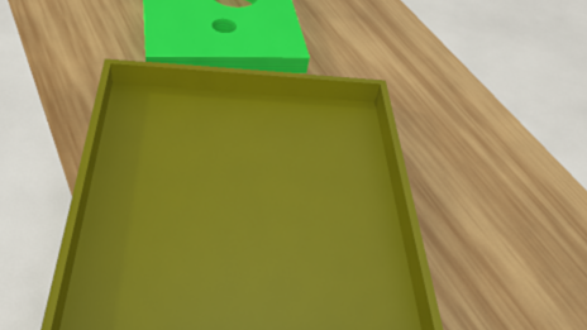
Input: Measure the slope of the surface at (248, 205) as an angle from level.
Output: roughly 0 degrees
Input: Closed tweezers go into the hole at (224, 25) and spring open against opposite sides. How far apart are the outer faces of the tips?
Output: roughly 1.4 centimeters
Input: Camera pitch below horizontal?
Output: roughly 45 degrees
